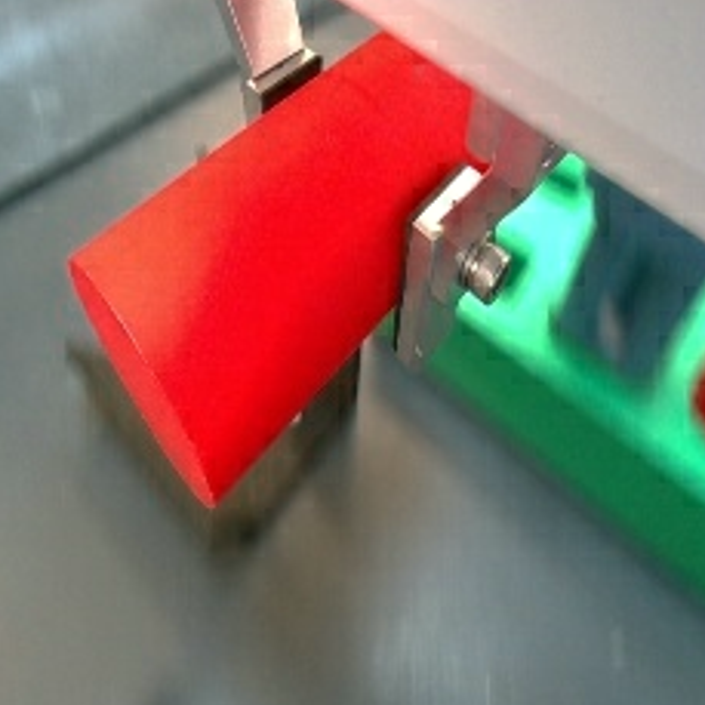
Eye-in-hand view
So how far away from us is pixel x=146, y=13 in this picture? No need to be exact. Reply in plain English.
Along the camera's viewing axis, pixel x=146, y=13 is 0.42 m out.
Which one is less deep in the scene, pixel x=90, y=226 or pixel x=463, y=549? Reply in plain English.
Between pixel x=90, y=226 and pixel x=463, y=549, the one closer to the camera is pixel x=463, y=549.
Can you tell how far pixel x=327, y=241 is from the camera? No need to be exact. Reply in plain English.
From the viewpoint of this photo, pixel x=327, y=241 is 0.12 m away.
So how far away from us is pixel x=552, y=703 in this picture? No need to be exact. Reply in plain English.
The estimated depth of pixel x=552, y=703 from the camera is 0.21 m.
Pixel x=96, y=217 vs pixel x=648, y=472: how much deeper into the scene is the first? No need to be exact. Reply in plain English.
Relative to the camera, pixel x=96, y=217 is deeper than pixel x=648, y=472 by 0.13 m.
